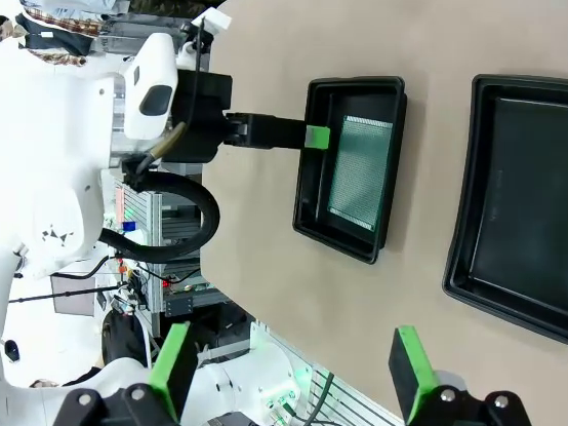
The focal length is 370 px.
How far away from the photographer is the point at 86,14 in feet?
5.55

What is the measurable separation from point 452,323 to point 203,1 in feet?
6.64

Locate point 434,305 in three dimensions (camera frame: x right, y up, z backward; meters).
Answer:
(0.150, -0.091, -0.338)

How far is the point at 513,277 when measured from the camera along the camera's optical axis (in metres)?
0.27

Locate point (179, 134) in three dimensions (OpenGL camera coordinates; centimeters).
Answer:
(-8.9, 6.7, -30.2)

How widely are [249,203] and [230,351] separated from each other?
1696mm

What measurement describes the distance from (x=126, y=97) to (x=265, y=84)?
1.040 feet

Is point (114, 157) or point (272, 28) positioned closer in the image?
point (114, 157)

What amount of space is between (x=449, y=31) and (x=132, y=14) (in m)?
2.26

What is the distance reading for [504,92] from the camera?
0.838 feet

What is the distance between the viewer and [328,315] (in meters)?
0.47

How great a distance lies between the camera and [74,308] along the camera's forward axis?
2.55 meters

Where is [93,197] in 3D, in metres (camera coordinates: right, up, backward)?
(-0.170, 0.015, -0.299)

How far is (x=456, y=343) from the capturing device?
31.4 cm

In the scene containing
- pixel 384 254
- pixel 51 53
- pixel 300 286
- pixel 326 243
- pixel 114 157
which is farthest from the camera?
pixel 51 53

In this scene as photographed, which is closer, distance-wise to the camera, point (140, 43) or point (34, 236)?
point (34, 236)

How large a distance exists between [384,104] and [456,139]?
3.75 inches

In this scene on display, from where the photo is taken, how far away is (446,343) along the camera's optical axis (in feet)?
1.06

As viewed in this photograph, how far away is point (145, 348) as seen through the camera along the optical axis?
1668 mm

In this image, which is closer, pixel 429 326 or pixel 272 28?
pixel 429 326

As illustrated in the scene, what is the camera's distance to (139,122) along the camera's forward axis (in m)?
0.28

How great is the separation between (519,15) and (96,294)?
300.1cm

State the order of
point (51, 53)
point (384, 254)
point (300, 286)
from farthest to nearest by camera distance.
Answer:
point (51, 53)
point (300, 286)
point (384, 254)
